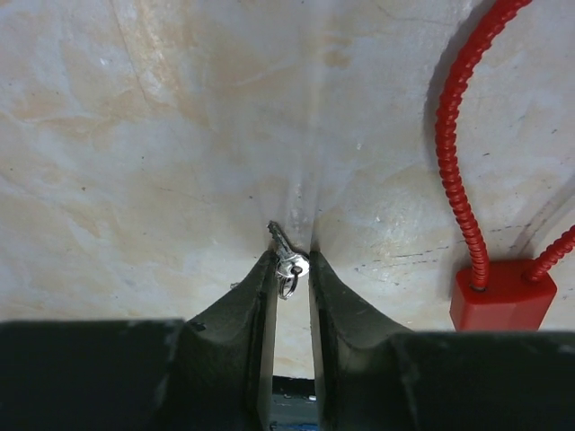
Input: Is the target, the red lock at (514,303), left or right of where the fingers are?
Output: right
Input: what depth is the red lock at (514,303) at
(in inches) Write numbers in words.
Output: five inches
